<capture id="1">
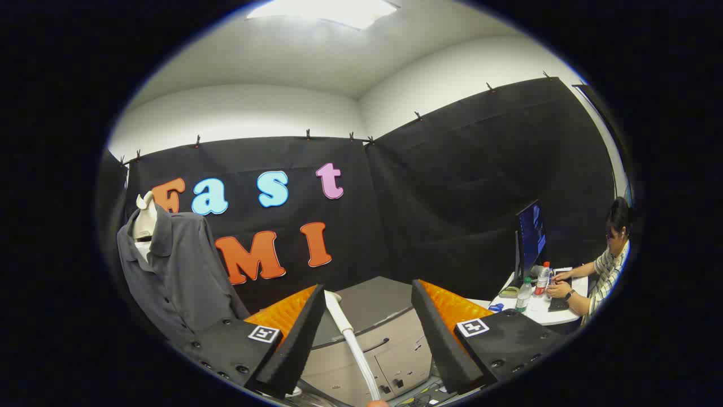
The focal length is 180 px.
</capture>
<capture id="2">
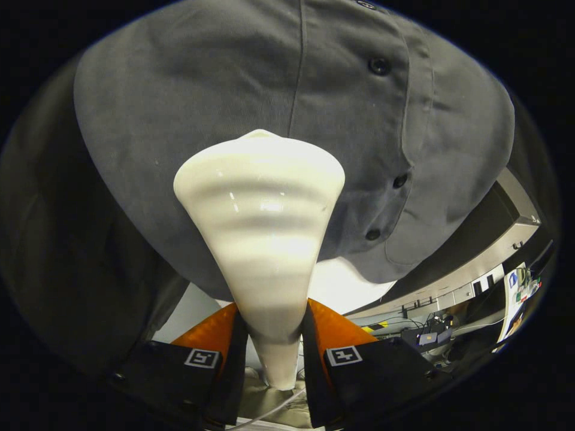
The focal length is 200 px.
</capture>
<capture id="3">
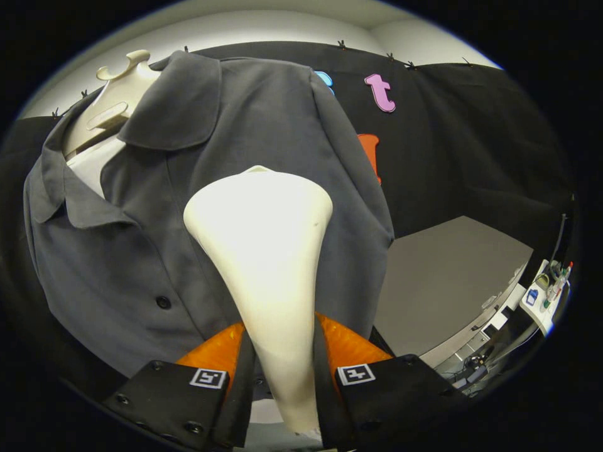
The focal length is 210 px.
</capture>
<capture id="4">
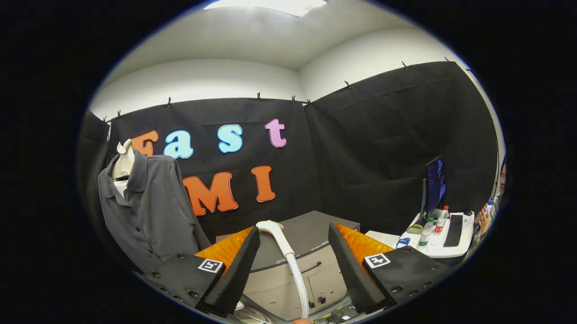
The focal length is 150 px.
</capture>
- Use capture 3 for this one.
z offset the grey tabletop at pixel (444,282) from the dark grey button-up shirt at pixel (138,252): 18.7cm.
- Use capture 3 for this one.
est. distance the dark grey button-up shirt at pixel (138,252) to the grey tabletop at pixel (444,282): 47.6cm.
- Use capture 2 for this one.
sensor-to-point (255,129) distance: 11.1cm.
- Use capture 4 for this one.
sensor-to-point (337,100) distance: 128.7cm.
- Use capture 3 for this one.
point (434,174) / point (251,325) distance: 144.9cm.
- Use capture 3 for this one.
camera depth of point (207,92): 11.9cm.
